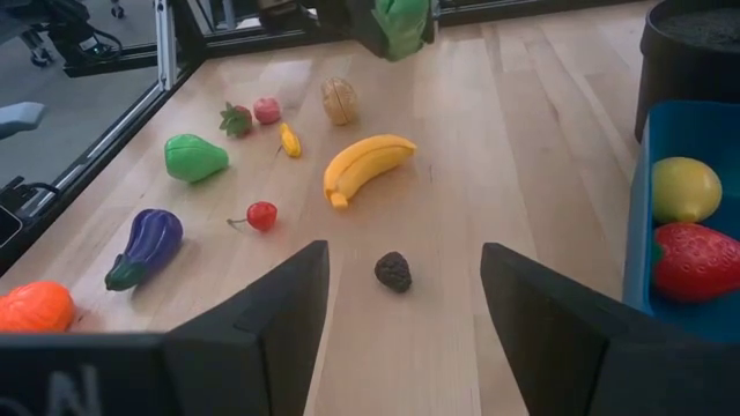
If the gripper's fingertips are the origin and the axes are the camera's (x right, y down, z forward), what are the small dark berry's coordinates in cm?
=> [0.5, 2.2, 14.8]
